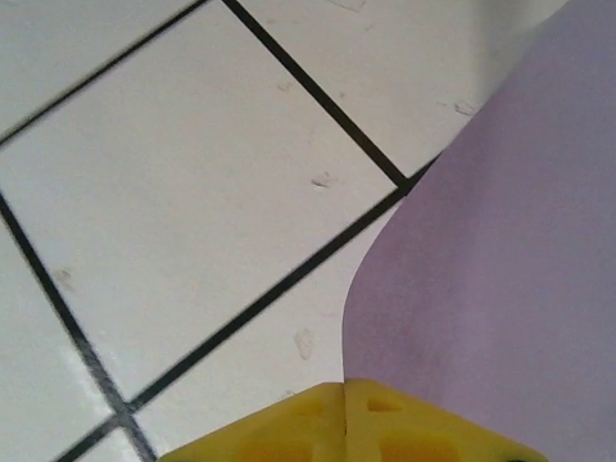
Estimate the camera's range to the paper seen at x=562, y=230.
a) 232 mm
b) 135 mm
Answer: b
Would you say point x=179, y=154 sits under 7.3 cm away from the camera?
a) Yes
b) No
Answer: b
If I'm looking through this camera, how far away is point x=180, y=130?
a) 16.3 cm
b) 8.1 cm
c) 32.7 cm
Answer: a
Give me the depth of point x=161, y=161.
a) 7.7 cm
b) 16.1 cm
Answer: b
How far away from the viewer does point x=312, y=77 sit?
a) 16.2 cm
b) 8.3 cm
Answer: a
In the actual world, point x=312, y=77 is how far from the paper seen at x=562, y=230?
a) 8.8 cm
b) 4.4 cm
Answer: a
